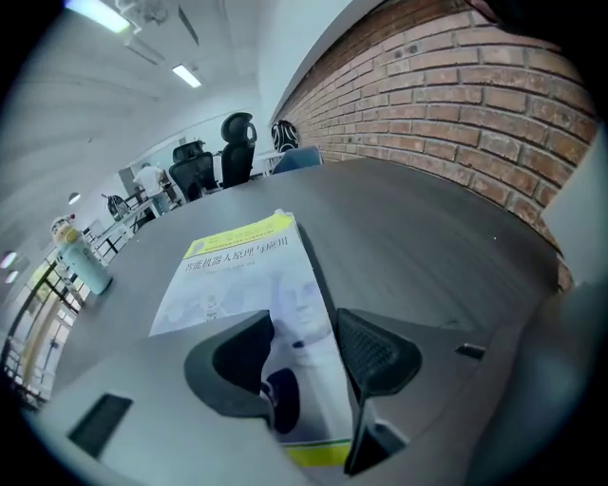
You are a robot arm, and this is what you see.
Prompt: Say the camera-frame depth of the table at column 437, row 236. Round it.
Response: Approx. 16 centimetres.

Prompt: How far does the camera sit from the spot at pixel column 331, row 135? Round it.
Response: Approx. 94 centimetres.

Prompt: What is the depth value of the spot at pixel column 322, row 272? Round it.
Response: Approx. 15 centimetres.

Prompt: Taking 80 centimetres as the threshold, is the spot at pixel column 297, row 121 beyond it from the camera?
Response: Yes.

